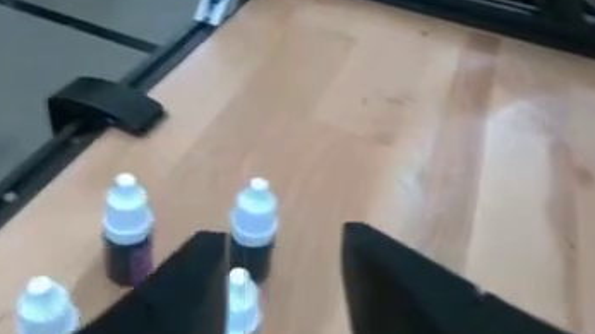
1. How much do the fingers need to go left or right to get in line with the small white-capped bottle located at <48, 317>?
6.3cm left
2. From where this photo was taken, how far away is the small white-capped bottle located at <48, 317>?
15.9cm
3. Up or down in the image to point at the small white-capped bottle located at <48, 317>?
Down
